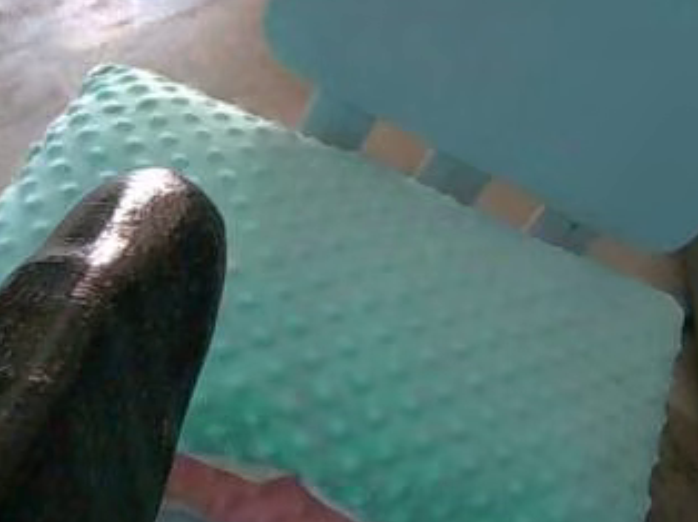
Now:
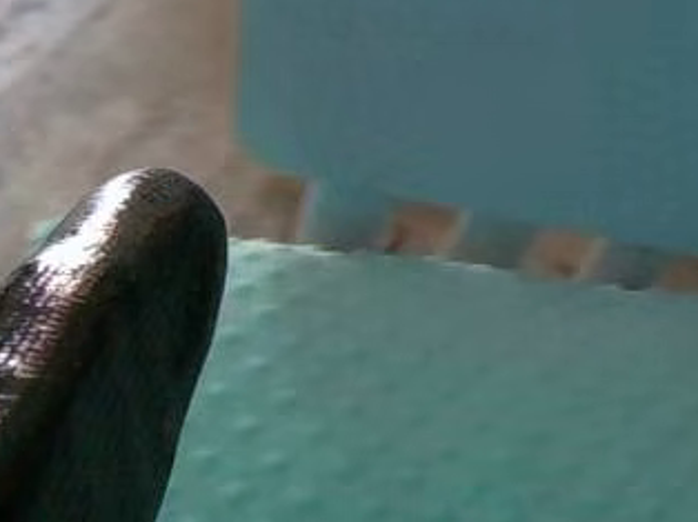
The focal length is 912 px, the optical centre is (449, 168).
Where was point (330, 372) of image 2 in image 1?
[280, 197]
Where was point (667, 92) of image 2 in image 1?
[599, 67]
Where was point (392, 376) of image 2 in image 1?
[327, 216]
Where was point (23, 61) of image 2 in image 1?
[115, 30]
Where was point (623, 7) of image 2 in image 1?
out of view
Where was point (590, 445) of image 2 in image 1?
[468, 314]
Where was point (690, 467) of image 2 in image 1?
[547, 360]
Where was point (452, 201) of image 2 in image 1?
[416, 127]
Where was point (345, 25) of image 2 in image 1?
out of view
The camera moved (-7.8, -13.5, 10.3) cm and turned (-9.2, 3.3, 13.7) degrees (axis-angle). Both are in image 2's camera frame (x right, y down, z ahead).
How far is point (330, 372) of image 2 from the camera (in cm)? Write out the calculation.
In image 1: (280, 197)
Lens distortion: small
Without the rotation = (280, 197) rotated by (9.2, -3.3, -13.7) degrees = (219, 97)
Parallax in y = 97 - 372 = -275 px
Pixels from centre = 97 - 168 = -71 px
Depth = (focal length · move down - pixels from centre · move ahead) / parallax = (912 · (-13.5) - (-71) · 10.3) / (-275) = (-12312 - (-731.3)) / (-275) = -11580.7 / (-275) = 42.1 cm
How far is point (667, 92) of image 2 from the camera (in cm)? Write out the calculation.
In image 1: (599, 67)
Lens distortion: small
Without the rotation = (599, 67) rotated by (9.2, -3.3, -13.7) degrees = (503, -110)
Parallax in y = -110 - 92 = -202 px
Pixels from centre = -110 - 168 = -278 px
Depth = (focal length · move down - pixels from centre · move ahead) / parallax = (912 · (-13.5) - (-278) · 10.3) / (-202) = (-12312 - (-2863.4)) / (-202) = -9448.6 / (-202) = 46.8 cm
